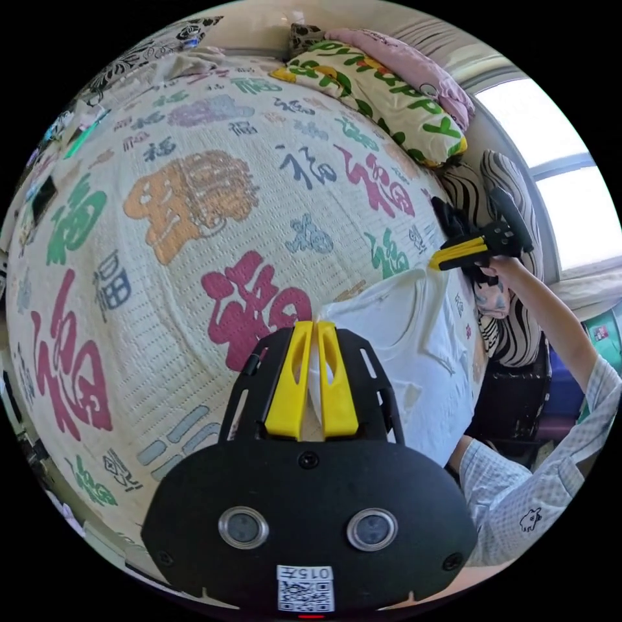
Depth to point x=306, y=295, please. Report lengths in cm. 24.9cm
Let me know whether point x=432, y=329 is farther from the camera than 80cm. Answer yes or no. no
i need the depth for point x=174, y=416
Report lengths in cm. 15.6cm
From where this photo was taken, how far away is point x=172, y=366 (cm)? 16.6cm
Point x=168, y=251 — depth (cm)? 17.7cm
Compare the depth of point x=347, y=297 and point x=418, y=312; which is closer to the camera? point x=347, y=297
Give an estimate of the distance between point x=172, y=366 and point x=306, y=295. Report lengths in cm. 19.2cm
